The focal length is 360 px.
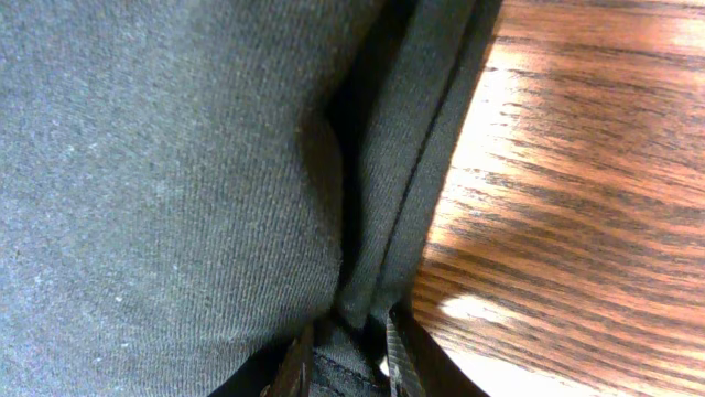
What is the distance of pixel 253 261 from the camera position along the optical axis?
0.292 feet

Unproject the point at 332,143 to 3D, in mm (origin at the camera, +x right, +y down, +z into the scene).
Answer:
(-4, -12, 82)

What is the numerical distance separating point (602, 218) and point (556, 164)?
13 mm

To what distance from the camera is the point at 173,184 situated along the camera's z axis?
9.0cm

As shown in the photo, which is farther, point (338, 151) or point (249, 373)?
point (338, 151)

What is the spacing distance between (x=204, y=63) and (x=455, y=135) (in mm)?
55

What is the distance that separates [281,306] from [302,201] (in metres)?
0.029

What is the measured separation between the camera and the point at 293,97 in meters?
0.076

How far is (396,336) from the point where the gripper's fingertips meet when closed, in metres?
0.019

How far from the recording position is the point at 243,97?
0.077 m

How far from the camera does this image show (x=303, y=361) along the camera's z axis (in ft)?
0.270

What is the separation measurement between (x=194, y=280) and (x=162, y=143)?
3.7cm

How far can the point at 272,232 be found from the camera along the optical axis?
8.6cm

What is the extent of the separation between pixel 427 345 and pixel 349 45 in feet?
0.204

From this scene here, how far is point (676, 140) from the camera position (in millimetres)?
59

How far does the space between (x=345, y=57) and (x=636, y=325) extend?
81 millimetres

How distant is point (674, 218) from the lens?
0.063 metres

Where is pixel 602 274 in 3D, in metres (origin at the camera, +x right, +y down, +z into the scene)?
(0.051, 0.015, 0.071)

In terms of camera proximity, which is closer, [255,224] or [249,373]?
[249,373]

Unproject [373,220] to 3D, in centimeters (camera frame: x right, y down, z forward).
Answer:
(0.6, 0.5, 8.4)

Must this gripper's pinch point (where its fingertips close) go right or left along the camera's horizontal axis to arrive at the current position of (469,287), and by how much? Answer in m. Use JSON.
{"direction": "right", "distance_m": 0.028}

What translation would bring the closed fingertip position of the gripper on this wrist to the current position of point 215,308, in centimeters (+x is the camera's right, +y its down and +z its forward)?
(-3.6, -0.5, 0.0)

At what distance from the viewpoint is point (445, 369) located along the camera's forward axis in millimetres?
61
